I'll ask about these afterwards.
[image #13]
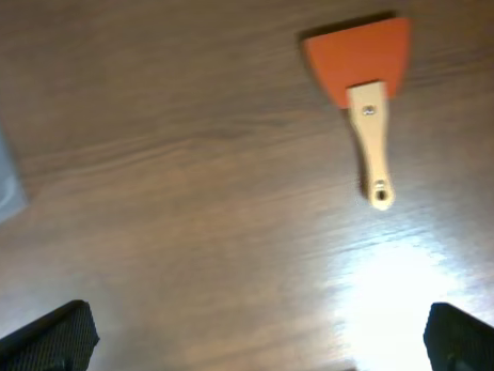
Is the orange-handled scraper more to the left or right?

right

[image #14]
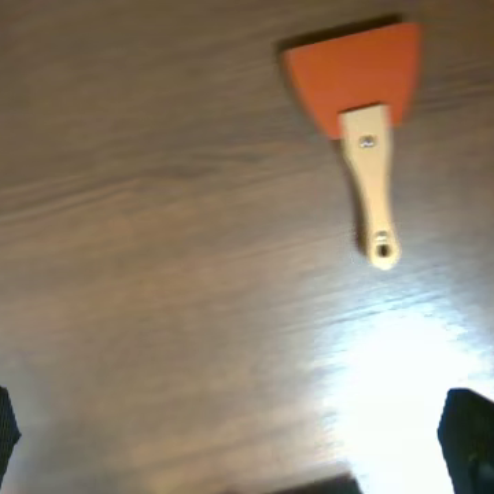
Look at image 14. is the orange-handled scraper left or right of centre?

right

